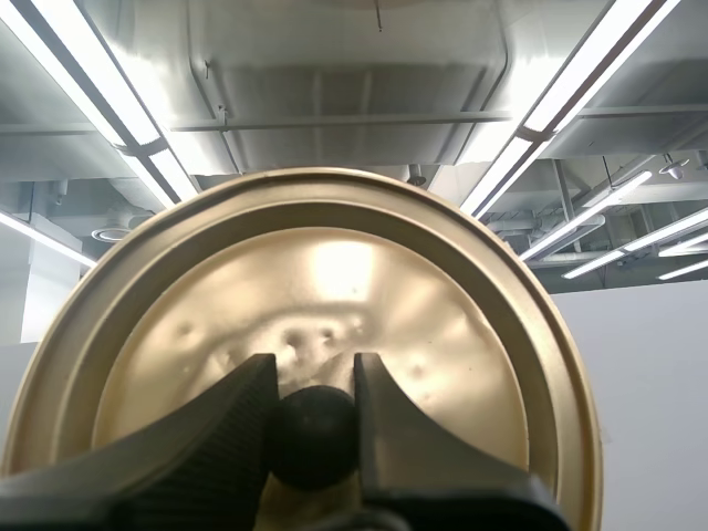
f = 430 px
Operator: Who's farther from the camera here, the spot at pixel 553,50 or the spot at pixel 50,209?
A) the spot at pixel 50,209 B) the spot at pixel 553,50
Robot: A)
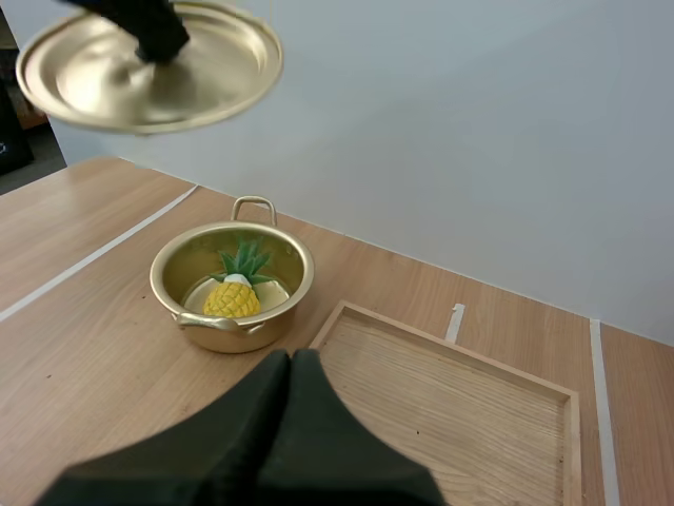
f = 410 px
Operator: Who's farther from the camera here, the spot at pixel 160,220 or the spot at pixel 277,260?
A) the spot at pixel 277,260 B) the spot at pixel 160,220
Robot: B)
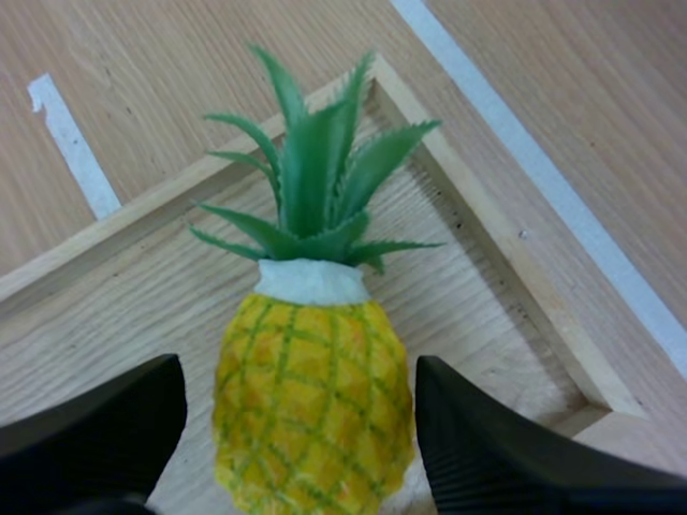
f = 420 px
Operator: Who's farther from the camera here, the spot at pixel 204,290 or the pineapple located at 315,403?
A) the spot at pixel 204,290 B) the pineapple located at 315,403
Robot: A)
